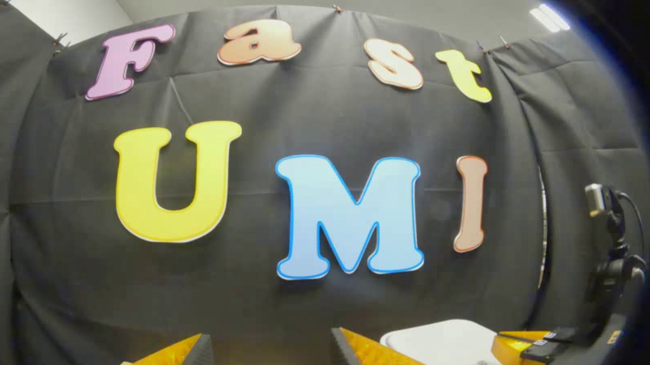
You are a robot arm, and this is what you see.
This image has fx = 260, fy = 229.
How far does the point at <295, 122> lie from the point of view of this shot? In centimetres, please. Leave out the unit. 66.5
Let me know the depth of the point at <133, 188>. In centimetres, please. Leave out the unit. 52.9
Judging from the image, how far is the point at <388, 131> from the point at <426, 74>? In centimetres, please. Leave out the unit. 35.1
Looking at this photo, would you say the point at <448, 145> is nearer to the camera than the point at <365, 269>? No.
